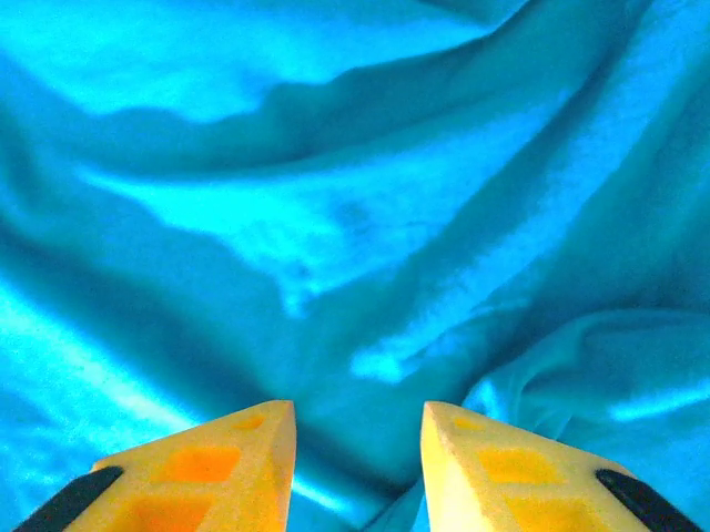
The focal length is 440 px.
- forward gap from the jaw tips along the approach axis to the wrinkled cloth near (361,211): 2 inches
